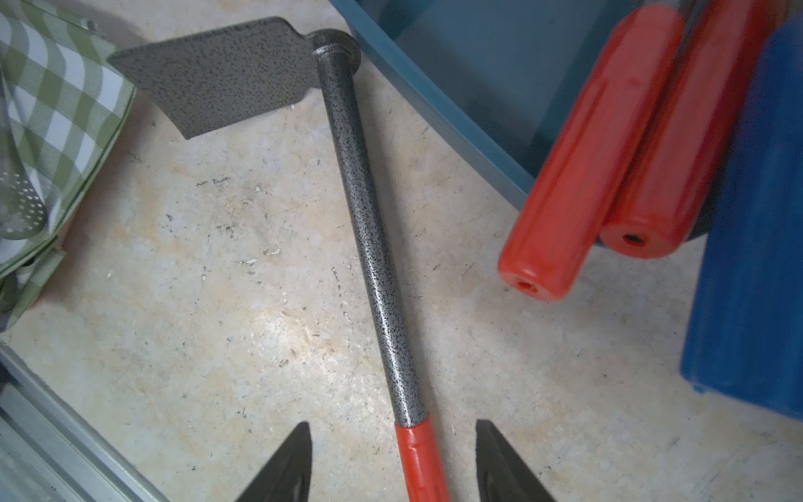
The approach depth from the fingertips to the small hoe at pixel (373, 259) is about 0.095 m.
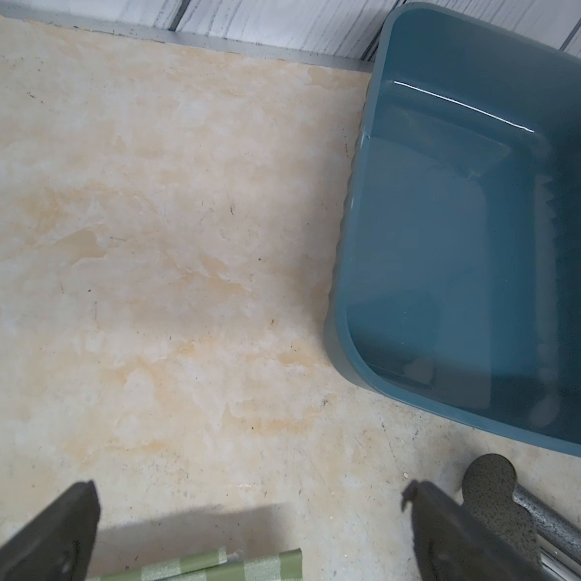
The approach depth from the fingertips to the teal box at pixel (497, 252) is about 0.248 m.
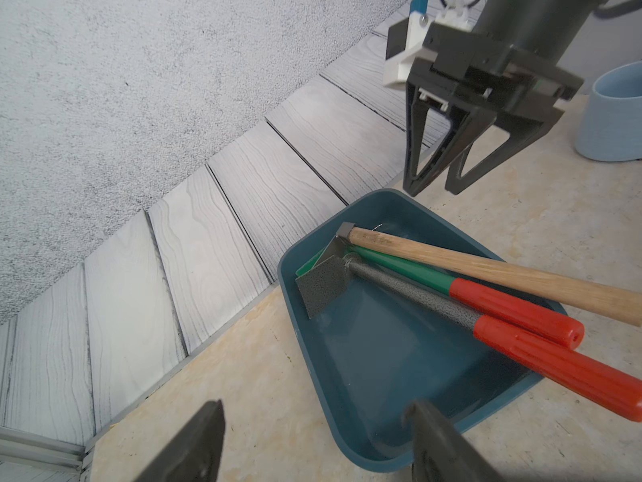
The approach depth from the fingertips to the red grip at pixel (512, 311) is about 0.126 m.
